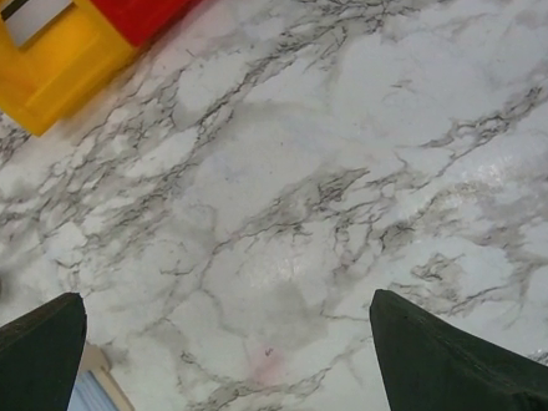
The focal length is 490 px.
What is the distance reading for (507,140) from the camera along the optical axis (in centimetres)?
34.2

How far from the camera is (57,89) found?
414 millimetres

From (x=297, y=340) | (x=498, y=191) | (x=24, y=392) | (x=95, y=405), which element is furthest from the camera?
(x=95, y=405)

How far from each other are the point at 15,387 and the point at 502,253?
1.028 ft

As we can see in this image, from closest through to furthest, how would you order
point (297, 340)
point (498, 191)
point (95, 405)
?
point (498, 191) → point (297, 340) → point (95, 405)

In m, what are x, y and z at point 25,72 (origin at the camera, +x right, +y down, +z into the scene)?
(-0.239, -0.127, 0.463)

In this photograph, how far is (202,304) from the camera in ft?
1.277

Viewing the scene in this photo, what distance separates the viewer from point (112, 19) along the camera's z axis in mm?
394

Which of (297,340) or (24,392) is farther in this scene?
(297,340)

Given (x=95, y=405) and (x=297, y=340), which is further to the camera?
(x=95, y=405)

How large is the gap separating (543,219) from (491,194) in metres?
0.036

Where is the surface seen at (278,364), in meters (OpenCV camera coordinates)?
(0.003, 0.120, 0.364)

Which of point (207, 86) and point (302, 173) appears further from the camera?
point (207, 86)

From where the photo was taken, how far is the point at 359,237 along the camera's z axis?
1.186 feet

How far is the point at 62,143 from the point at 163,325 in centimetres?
19.9

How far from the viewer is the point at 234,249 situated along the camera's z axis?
38.8cm

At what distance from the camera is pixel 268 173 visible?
389 millimetres

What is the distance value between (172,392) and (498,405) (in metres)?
0.354

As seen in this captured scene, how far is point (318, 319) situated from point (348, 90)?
17.4cm

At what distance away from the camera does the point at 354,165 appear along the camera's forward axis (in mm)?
370

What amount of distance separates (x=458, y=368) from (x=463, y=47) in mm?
323

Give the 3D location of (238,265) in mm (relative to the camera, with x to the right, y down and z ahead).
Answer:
(-28, 48, 385)

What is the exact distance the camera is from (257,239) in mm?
384
